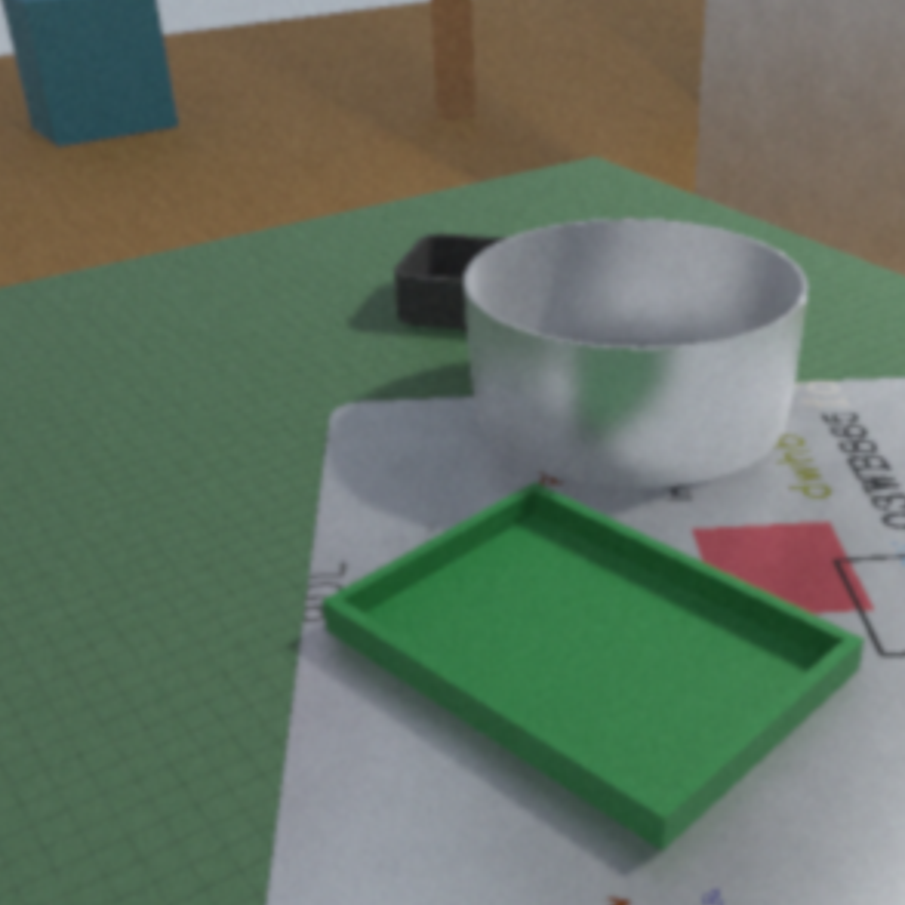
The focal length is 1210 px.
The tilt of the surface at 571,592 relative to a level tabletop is 0 deg.
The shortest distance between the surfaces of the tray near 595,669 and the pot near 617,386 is 3.3 centimetres.
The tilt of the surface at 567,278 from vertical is 2 deg.
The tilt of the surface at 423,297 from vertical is 0 deg.
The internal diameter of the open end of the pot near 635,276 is 18.8 centimetres.
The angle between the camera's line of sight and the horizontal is 30 deg.
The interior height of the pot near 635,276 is 8.0 centimetres.
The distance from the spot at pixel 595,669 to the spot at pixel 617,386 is 16.4 centimetres.
